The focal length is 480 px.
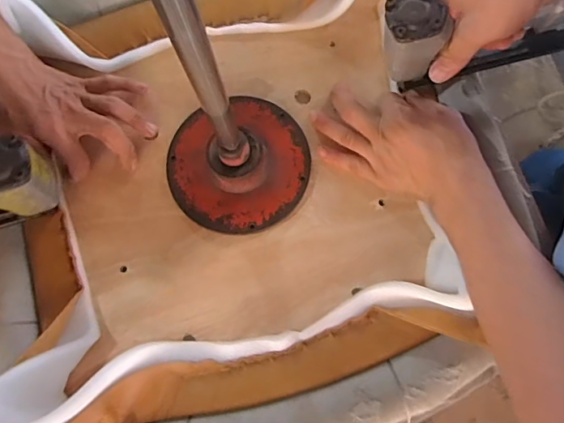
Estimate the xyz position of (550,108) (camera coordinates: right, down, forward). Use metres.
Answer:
(0.791, -0.306, 1.358)

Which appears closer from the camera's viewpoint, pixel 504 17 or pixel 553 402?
pixel 553 402

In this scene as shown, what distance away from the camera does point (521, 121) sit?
135.3cm

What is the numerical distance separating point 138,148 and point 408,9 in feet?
0.99

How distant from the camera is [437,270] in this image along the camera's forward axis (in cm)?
46.9

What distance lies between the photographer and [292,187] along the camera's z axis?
0.49 m

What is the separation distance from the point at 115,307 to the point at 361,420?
252mm

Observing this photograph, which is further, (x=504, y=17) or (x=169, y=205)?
(x=169, y=205)

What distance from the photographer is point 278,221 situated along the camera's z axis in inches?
19.27

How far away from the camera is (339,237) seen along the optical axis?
49.1cm

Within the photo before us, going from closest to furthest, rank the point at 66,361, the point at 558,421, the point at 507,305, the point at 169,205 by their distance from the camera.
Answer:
the point at 558,421 → the point at 507,305 → the point at 66,361 → the point at 169,205

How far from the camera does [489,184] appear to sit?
0.41 meters

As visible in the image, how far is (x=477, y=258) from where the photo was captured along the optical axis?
0.40 m

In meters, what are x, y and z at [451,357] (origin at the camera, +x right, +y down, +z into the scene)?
(0.154, 0.130, 0.448)

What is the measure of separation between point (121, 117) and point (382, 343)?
0.34 metres

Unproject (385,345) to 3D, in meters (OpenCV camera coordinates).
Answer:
(0.098, 0.124, 0.468)

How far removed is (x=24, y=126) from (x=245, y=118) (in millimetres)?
210

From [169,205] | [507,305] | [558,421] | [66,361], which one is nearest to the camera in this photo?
[558,421]

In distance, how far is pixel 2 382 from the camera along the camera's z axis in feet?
1.34

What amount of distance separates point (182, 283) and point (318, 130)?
20.7 cm

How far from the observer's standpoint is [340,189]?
0.50 metres

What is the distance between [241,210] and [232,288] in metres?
0.08

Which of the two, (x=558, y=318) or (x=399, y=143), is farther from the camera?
(x=399, y=143)
